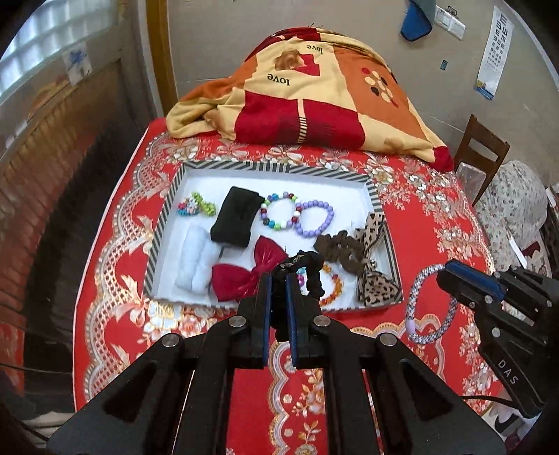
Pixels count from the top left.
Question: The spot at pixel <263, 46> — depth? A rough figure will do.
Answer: 48 cm.

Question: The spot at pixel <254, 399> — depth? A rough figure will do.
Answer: 19 cm.

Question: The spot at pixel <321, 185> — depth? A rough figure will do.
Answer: 37 cm.

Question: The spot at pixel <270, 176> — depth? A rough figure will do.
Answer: 36 cm.

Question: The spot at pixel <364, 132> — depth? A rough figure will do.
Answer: 41 cm.

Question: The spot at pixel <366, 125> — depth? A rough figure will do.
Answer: 41 cm.

